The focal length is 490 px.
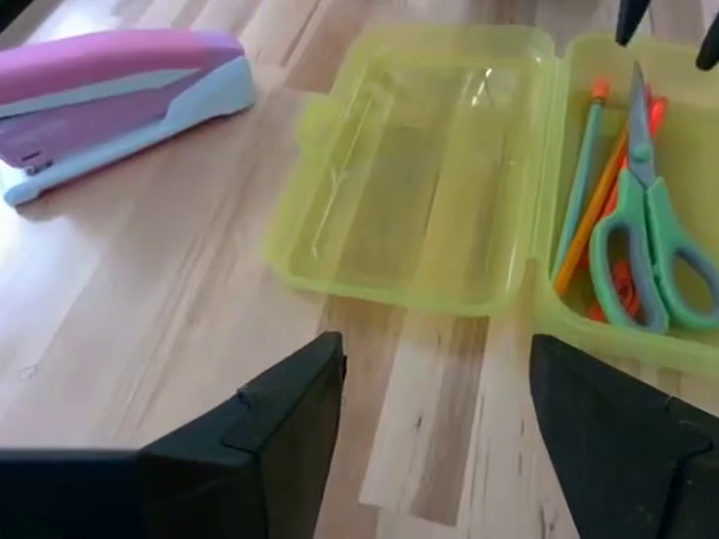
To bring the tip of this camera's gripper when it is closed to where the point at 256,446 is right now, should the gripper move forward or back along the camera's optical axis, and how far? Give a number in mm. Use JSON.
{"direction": "back", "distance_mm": 48}

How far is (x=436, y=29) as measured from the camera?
0.38 metres

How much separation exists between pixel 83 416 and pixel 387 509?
0.15m

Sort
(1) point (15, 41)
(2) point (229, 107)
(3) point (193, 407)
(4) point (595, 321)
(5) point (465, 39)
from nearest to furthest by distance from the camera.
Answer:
(4) point (595, 321) → (3) point (193, 407) → (2) point (229, 107) → (5) point (465, 39) → (1) point (15, 41)

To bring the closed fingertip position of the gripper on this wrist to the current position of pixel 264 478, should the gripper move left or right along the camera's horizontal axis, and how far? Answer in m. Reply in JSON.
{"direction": "left", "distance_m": 0.031}

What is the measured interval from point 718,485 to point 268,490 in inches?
2.06

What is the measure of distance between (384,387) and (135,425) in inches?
4.79

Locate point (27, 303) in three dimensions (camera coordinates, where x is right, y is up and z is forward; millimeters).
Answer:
(-183, -19, 283)

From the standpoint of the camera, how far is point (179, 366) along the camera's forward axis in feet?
0.84

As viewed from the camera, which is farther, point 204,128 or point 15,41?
point 15,41

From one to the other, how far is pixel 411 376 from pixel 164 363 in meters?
0.13

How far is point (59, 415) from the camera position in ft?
0.82

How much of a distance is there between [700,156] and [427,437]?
0.25 m

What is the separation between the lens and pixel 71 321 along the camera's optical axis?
0.28 meters

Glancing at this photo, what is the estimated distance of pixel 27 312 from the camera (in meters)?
0.28

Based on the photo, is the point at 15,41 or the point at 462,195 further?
the point at 15,41

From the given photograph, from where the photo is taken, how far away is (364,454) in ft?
0.74

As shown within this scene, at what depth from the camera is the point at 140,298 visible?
279mm

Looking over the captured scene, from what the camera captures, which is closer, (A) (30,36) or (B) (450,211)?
(B) (450,211)

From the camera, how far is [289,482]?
0.227 feet

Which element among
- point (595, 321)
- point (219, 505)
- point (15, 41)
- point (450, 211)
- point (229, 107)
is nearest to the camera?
point (219, 505)

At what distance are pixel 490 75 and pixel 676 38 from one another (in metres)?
0.15

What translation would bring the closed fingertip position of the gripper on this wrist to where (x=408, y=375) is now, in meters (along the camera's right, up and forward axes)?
(0.005, -0.033, 0.135)

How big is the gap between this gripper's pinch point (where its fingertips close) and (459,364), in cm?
14.1

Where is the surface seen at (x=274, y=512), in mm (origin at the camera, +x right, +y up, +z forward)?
(-11, -32, 64)

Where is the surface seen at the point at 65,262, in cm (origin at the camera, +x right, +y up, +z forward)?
(-17.0, 0.4, 29.5)

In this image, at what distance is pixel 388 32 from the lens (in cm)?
38.0
